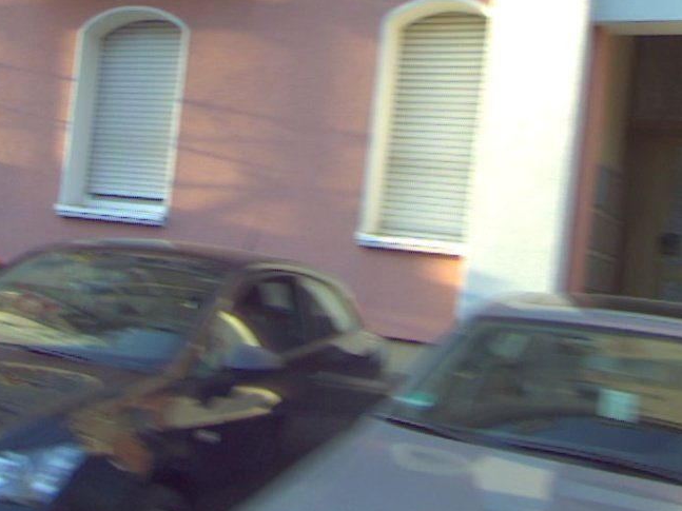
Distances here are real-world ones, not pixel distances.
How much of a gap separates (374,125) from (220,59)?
1.68m

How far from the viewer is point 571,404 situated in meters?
4.91

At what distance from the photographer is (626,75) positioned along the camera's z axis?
10.3m

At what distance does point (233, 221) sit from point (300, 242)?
2.39 feet

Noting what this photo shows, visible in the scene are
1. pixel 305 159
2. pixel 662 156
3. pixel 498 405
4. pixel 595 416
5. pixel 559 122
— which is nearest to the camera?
pixel 498 405

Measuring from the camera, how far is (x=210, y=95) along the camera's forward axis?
9.73 metres

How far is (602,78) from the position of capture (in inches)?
338

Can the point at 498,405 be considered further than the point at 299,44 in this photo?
No

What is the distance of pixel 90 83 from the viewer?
34.7 feet

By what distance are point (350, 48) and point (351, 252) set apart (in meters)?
1.71

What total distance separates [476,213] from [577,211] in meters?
0.77

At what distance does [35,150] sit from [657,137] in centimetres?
610

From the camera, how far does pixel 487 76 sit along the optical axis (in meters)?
8.44

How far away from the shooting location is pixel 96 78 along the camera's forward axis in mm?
10667

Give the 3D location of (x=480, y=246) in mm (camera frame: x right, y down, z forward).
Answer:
(1056, -74, 8390)

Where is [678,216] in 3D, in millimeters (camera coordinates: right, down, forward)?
(3059, -341, 10191)

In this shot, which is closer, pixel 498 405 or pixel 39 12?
pixel 498 405

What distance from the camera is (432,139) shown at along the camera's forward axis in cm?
923

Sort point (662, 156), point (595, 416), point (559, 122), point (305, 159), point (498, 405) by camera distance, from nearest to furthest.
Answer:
point (498, 405) → point (595, 416) → point (559, 122) → point (305, 159) → point (662, 156)

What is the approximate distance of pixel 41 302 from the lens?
455 centimetres

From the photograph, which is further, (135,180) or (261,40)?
(135,180)

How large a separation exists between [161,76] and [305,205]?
2.26 m

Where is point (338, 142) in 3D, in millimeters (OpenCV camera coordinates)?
(-41, -954, 9230)
